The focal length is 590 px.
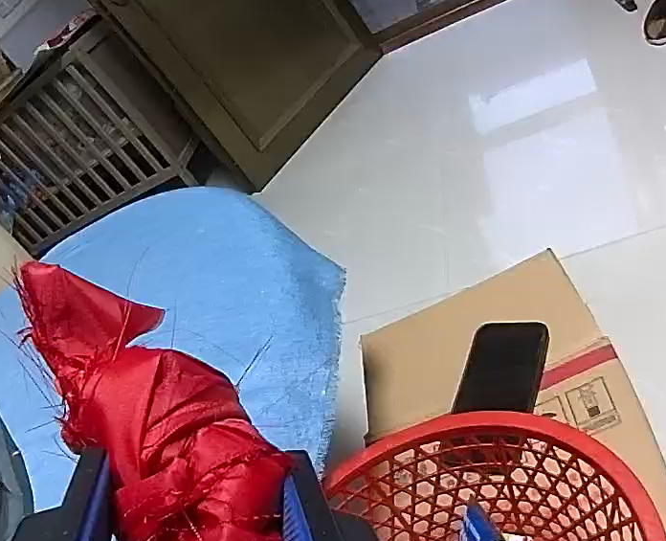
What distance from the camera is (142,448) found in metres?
0.109

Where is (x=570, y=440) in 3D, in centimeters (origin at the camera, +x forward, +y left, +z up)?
(29.2, -13.2, -8.7)

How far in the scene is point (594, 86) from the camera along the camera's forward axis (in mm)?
1531

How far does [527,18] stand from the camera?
6.727 feet

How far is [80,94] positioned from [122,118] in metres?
0.191

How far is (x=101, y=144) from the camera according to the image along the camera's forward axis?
2227 mm

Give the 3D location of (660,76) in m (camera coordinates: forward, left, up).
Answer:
(1.394, -0.936, 0.529)

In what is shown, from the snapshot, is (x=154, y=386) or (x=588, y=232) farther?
(x=588, y=232)

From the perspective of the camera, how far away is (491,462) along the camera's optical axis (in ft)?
1.079

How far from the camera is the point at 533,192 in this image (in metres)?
1.370

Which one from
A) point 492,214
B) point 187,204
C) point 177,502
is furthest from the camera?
point 492,214

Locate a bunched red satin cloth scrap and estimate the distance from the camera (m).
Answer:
[188, 495], 0.103 m

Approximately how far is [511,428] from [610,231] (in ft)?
3.199

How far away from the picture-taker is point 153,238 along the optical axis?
69.1 cm

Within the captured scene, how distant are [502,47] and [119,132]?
1505 mm

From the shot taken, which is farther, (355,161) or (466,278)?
(355,161)

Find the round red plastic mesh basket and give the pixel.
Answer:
(543, 495)

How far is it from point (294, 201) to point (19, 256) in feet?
3.289

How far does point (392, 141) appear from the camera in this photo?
6.305 ft
